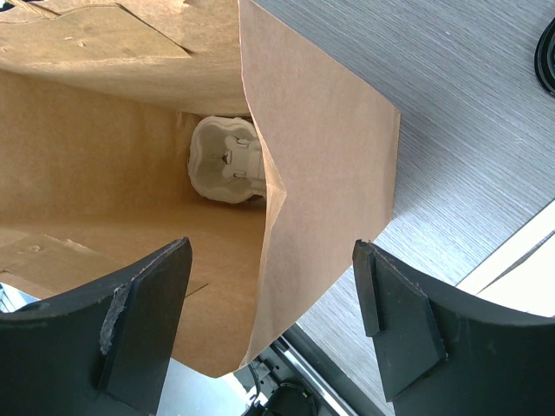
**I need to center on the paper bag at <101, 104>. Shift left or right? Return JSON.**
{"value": "left"}

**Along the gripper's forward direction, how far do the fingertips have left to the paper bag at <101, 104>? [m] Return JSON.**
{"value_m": 0.208}

